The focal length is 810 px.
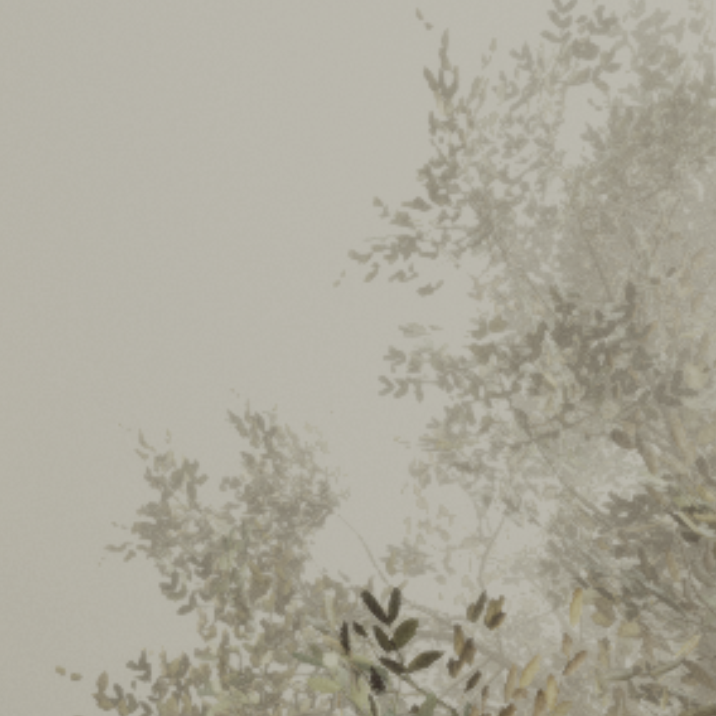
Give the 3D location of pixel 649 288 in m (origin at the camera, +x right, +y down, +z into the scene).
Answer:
(2.55, -0.53, 7.24)

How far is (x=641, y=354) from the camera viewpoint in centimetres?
603

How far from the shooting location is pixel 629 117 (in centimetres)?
764

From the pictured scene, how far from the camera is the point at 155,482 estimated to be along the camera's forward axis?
8.82 m

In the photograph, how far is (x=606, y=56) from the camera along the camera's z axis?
7.59 m

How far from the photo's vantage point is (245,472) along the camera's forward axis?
1169cm

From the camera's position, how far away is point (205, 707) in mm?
7017

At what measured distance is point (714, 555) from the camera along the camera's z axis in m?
4.01

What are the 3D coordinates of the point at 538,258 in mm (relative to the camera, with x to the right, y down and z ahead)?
(2571, -1268, 11876)

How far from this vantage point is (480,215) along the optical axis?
7003 millimetres

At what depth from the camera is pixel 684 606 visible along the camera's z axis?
461cm
